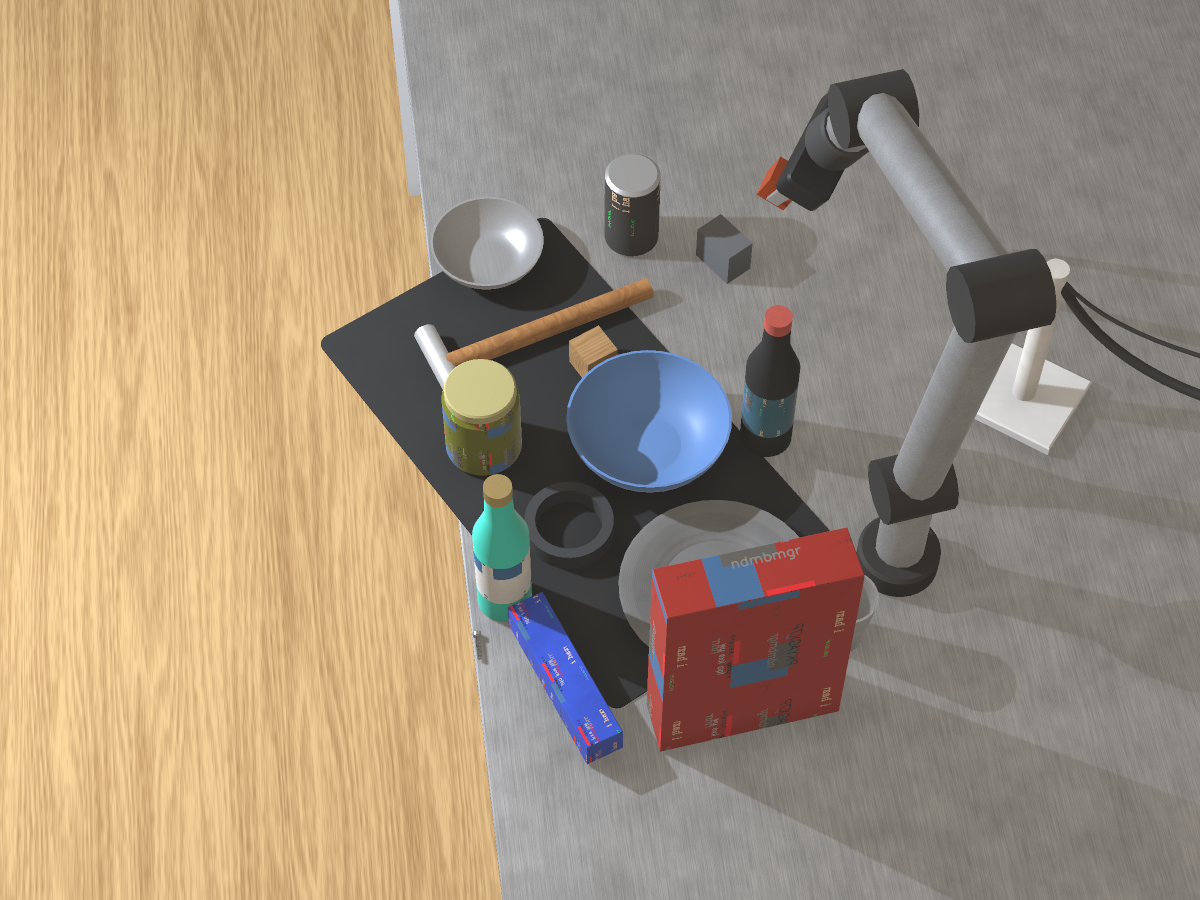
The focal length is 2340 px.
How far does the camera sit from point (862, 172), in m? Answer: 2.92 m.
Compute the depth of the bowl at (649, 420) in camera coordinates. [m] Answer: 2.71 m.
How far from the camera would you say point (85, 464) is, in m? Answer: 3.68 m.
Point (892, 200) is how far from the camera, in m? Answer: 2.90 m.
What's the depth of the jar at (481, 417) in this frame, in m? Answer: 2.58 m.
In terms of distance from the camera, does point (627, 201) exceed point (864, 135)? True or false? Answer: True.
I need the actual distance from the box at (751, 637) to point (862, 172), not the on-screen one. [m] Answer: 0.83 m.
